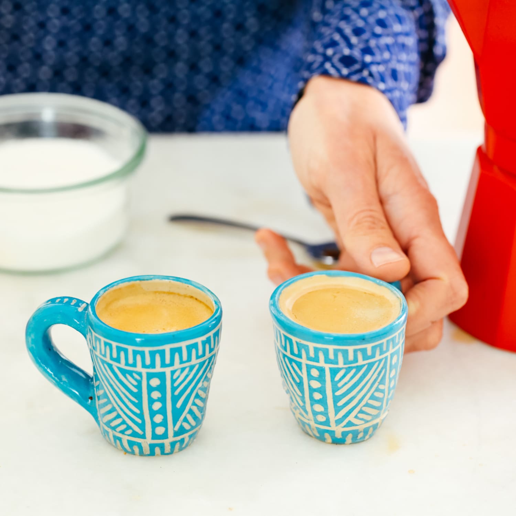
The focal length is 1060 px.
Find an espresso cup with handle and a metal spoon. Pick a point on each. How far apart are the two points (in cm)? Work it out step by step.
Espresso cup with handle: at (134, 370), depth ≈ 42.0 cm
Metal spoon: at (312, 249), depth ≈ 59.3 cm
Gap across the image ≈ 9.4 cm
Depth gap = 59.3 - 42.0 = 17.3 cm
Straight-line distance = √(gap across the image² + depth gap²) = √(9.4² + 17.3²) = 19.7 cm
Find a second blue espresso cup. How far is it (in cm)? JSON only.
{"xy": [337, 363], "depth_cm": 42.4}
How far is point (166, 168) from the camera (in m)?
0.705
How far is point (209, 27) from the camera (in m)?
0.723
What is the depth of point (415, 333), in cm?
49.3
